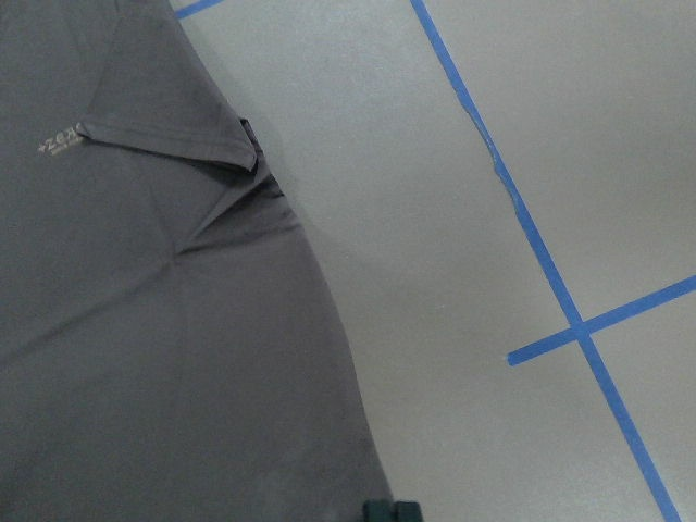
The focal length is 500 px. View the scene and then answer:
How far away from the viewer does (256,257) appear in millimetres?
394

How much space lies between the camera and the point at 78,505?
13.26 inches

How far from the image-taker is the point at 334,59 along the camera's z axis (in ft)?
1.45

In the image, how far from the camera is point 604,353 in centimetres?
37.3

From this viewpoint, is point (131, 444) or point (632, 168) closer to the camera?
point (131, 444)

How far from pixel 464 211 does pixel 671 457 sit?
23.0 cm

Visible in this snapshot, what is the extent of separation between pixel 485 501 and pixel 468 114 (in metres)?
0.30

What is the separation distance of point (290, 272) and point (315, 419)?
112 millimetres

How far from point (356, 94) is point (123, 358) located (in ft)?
0.92

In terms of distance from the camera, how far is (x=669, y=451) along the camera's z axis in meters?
0.36

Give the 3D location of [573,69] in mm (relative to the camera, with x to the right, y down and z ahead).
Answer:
(187, -159, 420)

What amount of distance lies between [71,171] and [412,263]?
29.5 cm

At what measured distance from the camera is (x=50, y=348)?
0.37 metres

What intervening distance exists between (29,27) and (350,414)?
18.31 inches

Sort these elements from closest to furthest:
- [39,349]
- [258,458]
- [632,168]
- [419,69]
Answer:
[258,458]
[39,349]
[632,168]
[419,69]

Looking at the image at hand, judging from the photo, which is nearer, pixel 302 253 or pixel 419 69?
pixel 302 253

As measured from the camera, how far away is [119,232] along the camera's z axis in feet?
1.30

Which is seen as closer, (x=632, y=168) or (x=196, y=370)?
(x=196, y=370)

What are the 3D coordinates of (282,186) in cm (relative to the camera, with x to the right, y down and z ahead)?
(-5.6, -6.1, 42.1)

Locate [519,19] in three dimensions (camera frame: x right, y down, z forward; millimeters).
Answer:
(147, -207, 433)

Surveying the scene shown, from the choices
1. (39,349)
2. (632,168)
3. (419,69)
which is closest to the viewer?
(39,349)

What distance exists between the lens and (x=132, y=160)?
417 mm

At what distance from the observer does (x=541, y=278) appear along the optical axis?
0.39 meters
